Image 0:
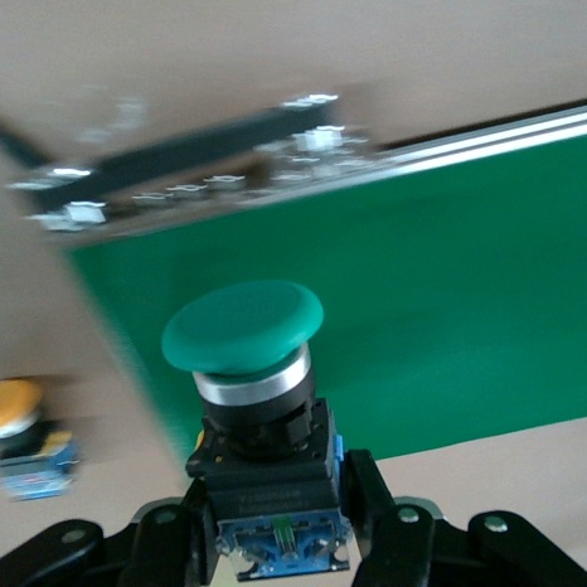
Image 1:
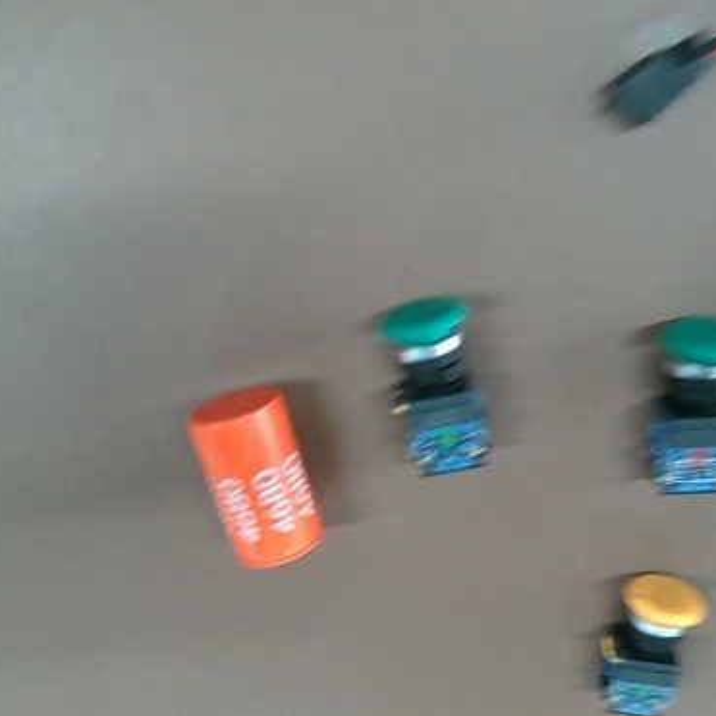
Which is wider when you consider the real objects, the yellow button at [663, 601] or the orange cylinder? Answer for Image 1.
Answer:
orange cylinder
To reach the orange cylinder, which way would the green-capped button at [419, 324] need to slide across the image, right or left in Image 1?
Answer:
left
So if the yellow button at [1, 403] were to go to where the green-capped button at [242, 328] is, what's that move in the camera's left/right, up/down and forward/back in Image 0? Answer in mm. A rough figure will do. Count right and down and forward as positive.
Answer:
172, -58, -171
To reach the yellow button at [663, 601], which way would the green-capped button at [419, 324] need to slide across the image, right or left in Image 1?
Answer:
right
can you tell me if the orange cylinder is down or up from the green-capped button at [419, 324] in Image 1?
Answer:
down
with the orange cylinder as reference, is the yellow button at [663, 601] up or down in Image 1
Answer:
down
